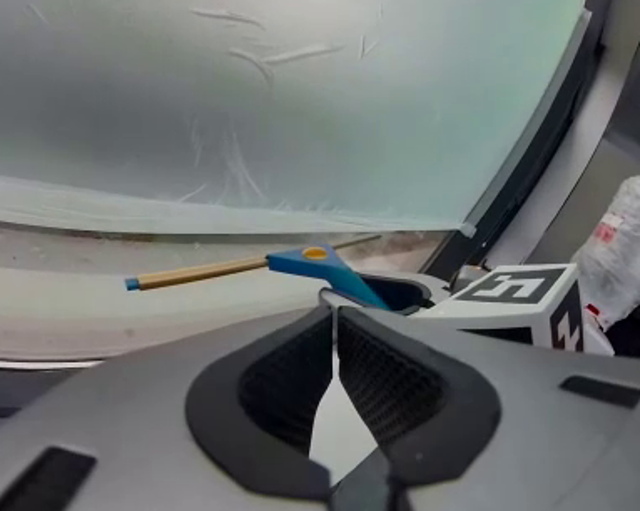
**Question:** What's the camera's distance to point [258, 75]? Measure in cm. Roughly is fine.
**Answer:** Approximately 19 cm

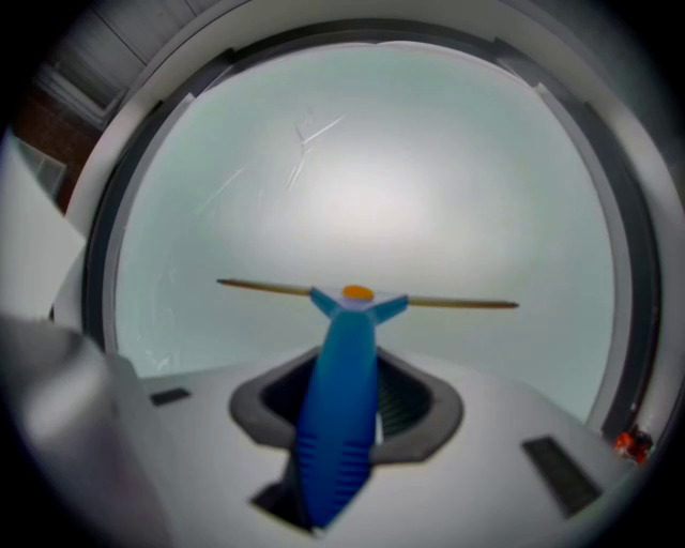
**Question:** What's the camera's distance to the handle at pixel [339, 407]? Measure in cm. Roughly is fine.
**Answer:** Approximately 6 cm

